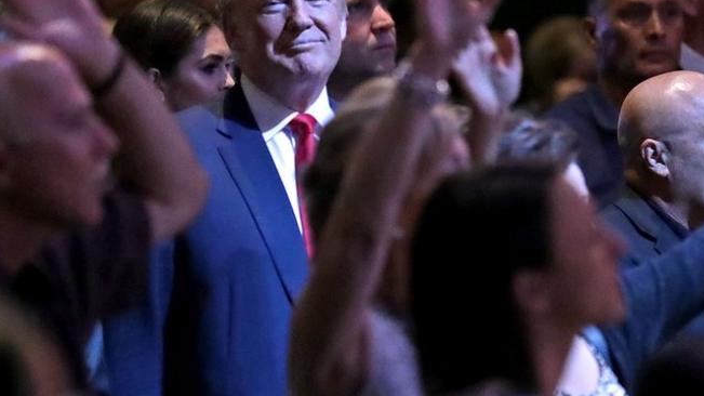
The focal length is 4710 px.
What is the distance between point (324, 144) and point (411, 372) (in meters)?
0.68

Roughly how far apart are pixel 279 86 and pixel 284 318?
80 cm

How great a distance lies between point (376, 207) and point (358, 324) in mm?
184

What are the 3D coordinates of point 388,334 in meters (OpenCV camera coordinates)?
(0.05, 0.20, 6.93)

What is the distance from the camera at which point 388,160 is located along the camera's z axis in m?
6.61

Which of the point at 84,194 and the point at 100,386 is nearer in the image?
the point at 84,194

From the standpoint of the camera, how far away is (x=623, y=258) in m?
10.2

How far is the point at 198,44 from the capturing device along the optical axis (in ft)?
38.7

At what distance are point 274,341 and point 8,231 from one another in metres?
3.12

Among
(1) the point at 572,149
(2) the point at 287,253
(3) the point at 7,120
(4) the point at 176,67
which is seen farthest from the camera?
(4) the point at 176,67

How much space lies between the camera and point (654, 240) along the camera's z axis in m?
10.5

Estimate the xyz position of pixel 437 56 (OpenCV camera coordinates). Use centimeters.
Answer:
(12, -20, 679)

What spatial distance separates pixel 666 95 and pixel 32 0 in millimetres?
4348

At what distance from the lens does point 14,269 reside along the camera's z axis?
648 centimetres

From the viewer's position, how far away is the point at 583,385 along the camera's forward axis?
7733mm

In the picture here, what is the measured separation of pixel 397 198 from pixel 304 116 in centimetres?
351

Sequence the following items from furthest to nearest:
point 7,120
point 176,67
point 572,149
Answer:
point 176,67 → point 572,149 → point 7,120

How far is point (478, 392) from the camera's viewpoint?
6.05 metres

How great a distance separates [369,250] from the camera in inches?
261

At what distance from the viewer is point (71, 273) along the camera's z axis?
266 inches

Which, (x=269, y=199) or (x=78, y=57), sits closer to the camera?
(x=78, y=57)

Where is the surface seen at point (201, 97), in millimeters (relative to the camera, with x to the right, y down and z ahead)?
(-379, -252, 11863)

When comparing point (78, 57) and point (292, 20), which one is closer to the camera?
point (78, 57)
